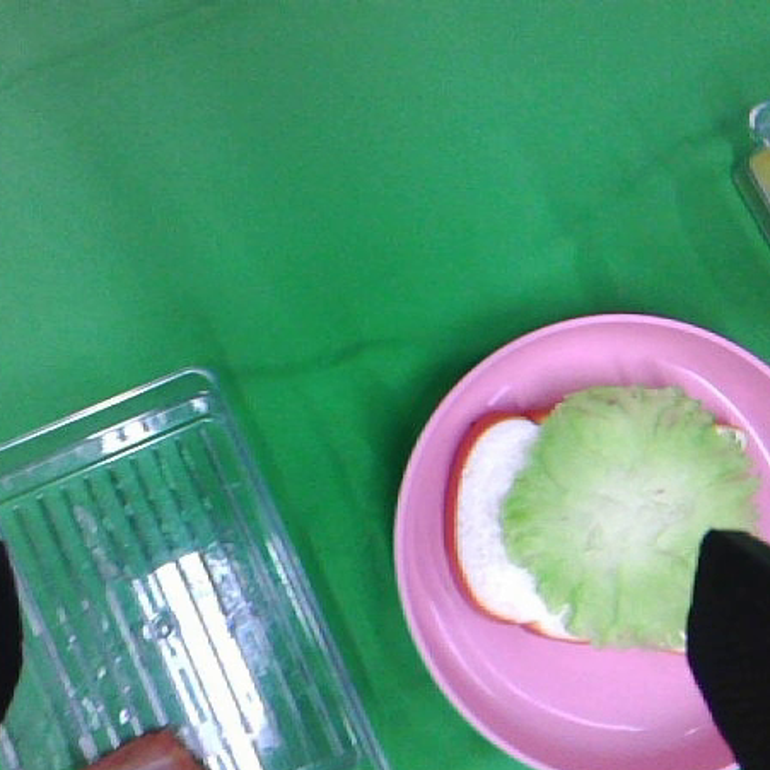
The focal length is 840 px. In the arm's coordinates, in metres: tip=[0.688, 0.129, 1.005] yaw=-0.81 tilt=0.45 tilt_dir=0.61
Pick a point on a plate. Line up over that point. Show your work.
Plate: pixel (598, 717)
Spot straight below the gripper: (296, 490)
Gap right in the picture ≈ 0.138 m
Gap up in the picture ≈ -0.099 m
Picture right, in the arm's axes = (cos(yaw), sin(yaw)) = (cos(-0.81), sin(-0.81)) = (0.689, -0.724)
Picture up, in the arm's axes = (-sin(yaw), cos(yaw)) = (0.724, 0.689)
Move = gap right * picture right + gap up * picture up = 0.138 * (0.689, -0.724) + (-0.099) * (0.724, 0.689) = (0.023, -0.168) m
Goal = tip + move = (0.688, 0.129) + (0.023, -0.168) = (0.711, -0.039) m
Distance to move = sqrt(0.023^2 + (-0.168)^2) = 0.170 m
Lined up before moving (within 0.02 m)? 0.170 >= 0.02, so no
